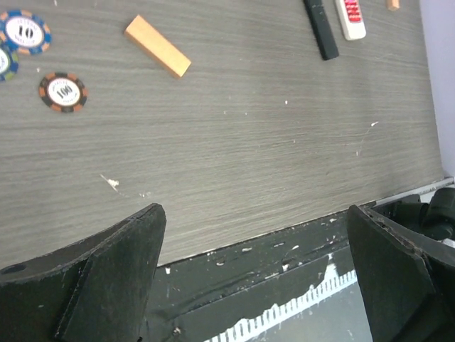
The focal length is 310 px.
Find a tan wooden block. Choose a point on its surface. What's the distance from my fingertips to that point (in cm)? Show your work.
Where the fingertips would meet: at (260, 209), depth ≈ 14.9 cm
Tan wooden block: at (141, 33), depth ≈ 34.2 cm
Forward = object depth - fingertip depth = 34.2 - 14.9 = 19.3 cm
Right of the fingertips ≈ -13.7 cm
Down from the fingertips ≈ -17.3 cm
Straight-line distance = √(forward² + right² + down²) = √(19.3² + (-13.7)² + (-17.3)²) = 29.3 cm
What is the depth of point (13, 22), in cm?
28.3
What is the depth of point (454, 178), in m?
0.815
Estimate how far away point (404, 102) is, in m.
0.704
